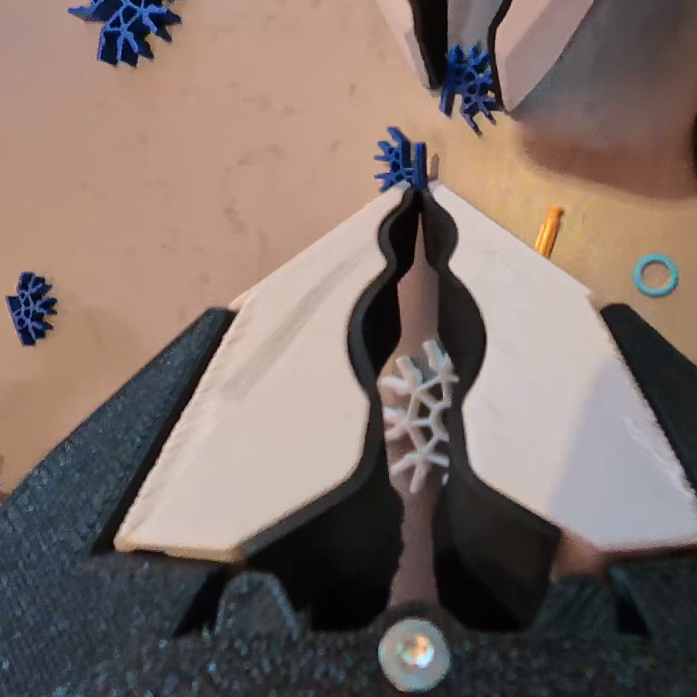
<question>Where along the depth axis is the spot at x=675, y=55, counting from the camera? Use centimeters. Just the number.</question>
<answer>12.6</answer>
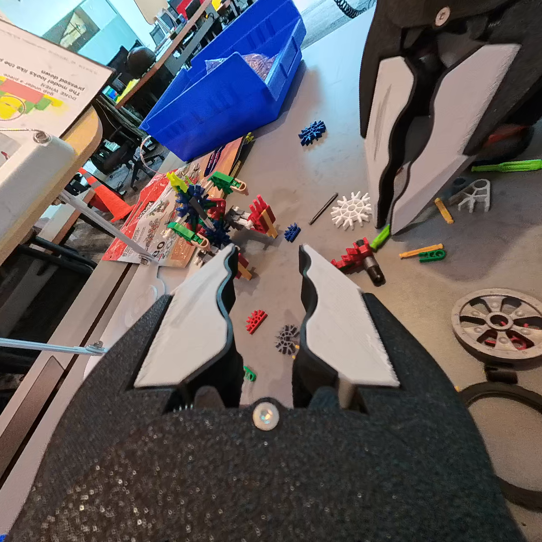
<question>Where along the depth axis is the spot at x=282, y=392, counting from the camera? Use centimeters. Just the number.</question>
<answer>16.6</answer>
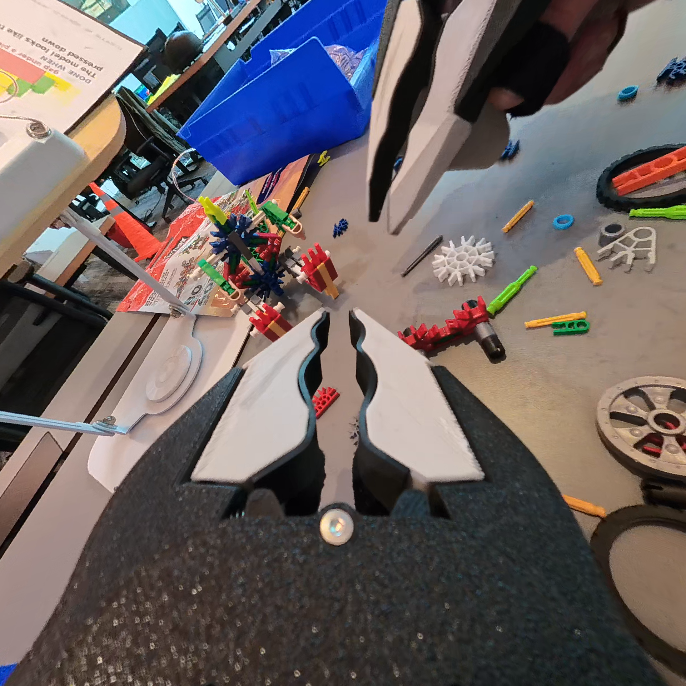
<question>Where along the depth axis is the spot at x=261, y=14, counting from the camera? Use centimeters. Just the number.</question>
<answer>186.0</answer>
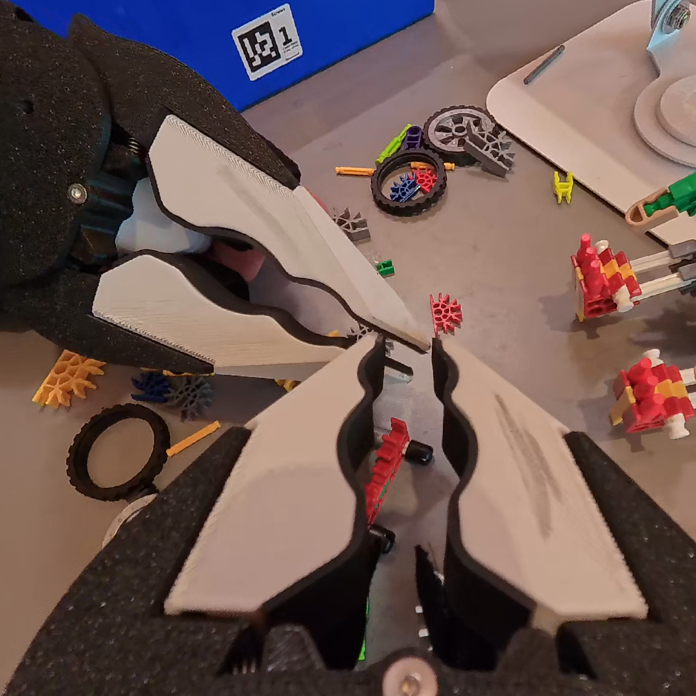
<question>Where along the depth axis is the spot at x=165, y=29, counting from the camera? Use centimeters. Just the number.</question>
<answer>29.2</answer>
